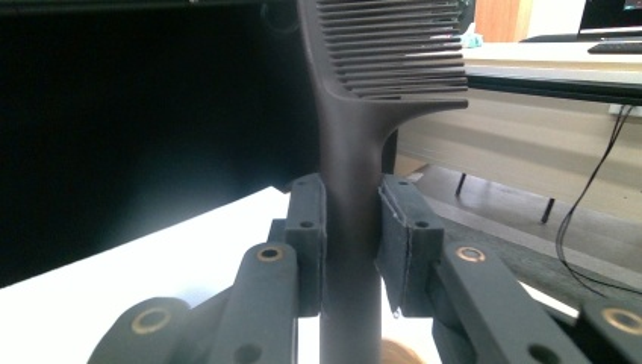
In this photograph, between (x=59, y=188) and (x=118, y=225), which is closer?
(x=59, y=188)

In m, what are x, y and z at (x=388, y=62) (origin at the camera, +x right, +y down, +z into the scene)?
(0.018, -0.032, 0.089)

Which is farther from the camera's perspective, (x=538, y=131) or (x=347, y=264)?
(x=538, y=131)

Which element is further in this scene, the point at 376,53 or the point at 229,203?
the point at 229,203

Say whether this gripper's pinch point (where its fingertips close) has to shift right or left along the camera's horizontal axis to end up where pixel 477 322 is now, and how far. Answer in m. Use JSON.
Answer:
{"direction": "right", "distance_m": 0.017}

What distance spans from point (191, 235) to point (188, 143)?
0.145 meters

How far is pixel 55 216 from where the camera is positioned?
43.7 cm

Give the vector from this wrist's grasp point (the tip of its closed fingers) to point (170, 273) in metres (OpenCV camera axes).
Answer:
(-0.187, 0.103, 0.277)

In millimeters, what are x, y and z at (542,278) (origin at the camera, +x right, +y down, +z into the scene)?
(830, 362, 1218)

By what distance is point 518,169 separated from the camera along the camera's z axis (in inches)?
51.30

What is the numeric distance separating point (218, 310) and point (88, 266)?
456 mm

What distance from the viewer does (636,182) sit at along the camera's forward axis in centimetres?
102.4

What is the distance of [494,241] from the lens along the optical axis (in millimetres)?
1438

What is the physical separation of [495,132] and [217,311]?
1.471 metres

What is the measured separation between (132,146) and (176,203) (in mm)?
110

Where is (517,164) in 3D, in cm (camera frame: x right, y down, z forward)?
(78.1, -6.7, 130.0)

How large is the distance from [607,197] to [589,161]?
0.135 m

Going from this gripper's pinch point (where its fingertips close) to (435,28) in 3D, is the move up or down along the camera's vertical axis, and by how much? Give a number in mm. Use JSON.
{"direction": "up", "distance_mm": 48}

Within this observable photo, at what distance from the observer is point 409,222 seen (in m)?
0.076

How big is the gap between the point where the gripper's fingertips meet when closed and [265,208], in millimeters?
405

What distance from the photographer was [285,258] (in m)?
0.069

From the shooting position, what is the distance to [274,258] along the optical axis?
0.069 metres

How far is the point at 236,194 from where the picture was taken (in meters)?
0.582

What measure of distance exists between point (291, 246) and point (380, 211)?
3.2 centimetres

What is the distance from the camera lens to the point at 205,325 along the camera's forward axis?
0.061 metres

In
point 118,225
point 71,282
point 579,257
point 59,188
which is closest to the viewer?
point 71,282

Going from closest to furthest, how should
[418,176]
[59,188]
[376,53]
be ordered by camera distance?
1. [376,53]
2. [59,188]
3. [418,176]
